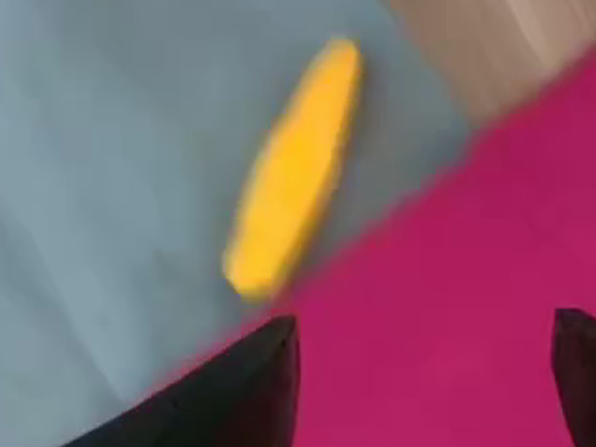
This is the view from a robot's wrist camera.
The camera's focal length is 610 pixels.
1. Which one is closer up, the grey cloth at pixel (64, 191) or the surface at (520, 66)?
The surface at (520, 66)
2. Which one is closer up, the surface at (434, 343) or the surface at (64, 64)?
The surface at (434, 343)
3. Estimate the distance that separates the grey cloth at pixel (64, 191) and the surface at (395, 244). No need to be exact.
About 9 centimetres
4. Along the viewing direction, how far away is the surface at (339, 8)? No need to be exact.
About 15 centimetres
5. The surface at (212, 68) is how far from the camera? No need to be exact.
About 16 centimetres
6. What distance separates the surface at (395, 244) from the camera? No need to be exact.
About 14 centimetres
